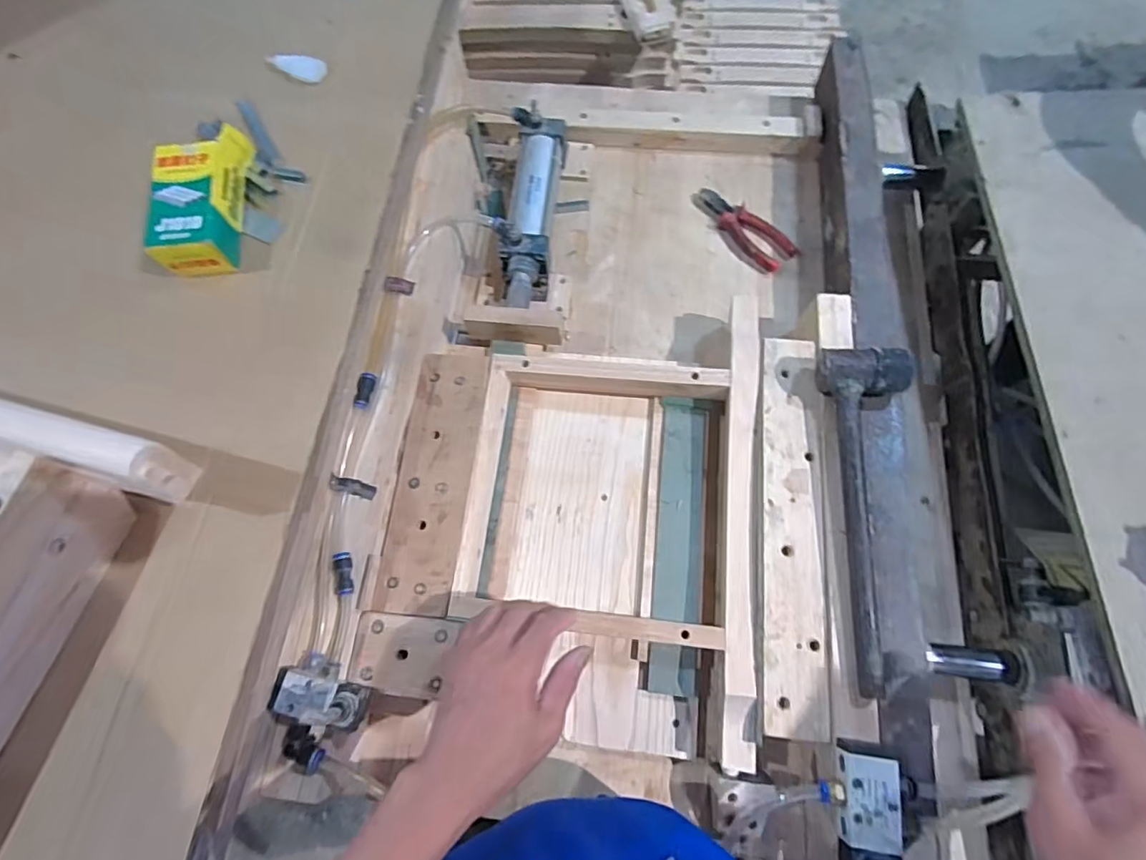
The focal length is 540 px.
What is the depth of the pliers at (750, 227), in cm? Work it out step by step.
Edge pixels: (699, 188), (780, 268)
Actual span across the line of sight ≈ 15.5 cm
Span in pixels = √((780 - 699)² + (268 - 188)²) = 114 px
Distance from the camera = focal length · actual span / span in pixels = 540 · 15.5 / 114 = 73.4 cm
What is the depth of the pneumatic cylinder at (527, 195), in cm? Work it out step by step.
Edge pixels: (540, 114), (516, 307)
Actual span across the line of sight ≈ 26.0 cm
Span in pixels = √((540 - 516)² + (307 - 114)²) = 194 px
Distance from the camera = focal length · actual span / span in pixels = 540 · 26.0 / 194 = 72.4 cm
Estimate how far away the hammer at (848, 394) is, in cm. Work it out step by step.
Edge pixels: (864, 348), (864, 698)
Actual span across the line of sight ≈ 33.4 cm
Span in pixels = 698 - 348 = 350 px
Distance from the camera = focal length · actual span / span in pixels = 540 · 33.4 / 350 = 51.5 cm
